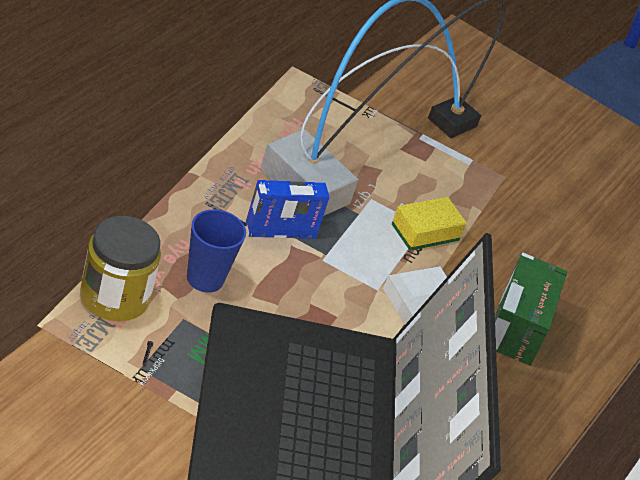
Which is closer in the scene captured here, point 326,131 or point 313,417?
point 313,417

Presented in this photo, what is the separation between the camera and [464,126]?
2317 millimetres

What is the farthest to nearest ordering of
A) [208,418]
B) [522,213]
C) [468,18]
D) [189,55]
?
[468,18], [189,55], [522,213], [208,418]

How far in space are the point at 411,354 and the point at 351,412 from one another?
0.347ft

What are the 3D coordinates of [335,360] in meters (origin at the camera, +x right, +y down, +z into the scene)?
(0.019, 0.151, 1.919)

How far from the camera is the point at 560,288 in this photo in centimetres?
202.3

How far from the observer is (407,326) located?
6.377 ft

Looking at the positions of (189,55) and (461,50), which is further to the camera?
(189,55)

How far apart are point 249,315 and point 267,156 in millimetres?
289

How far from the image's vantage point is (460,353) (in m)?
1.766

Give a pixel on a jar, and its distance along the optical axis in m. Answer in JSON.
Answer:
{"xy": [120, 268], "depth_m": 1.827}

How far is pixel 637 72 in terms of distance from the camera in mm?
3363

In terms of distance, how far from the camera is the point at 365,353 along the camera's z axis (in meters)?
1.941

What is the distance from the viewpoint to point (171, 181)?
3.437m

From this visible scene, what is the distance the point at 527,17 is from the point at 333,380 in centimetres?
255.9

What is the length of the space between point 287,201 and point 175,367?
0.291 metres

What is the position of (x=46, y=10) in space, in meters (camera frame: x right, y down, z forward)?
(-0.671, -0.563, 3.764)

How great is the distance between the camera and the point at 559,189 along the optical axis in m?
2.292
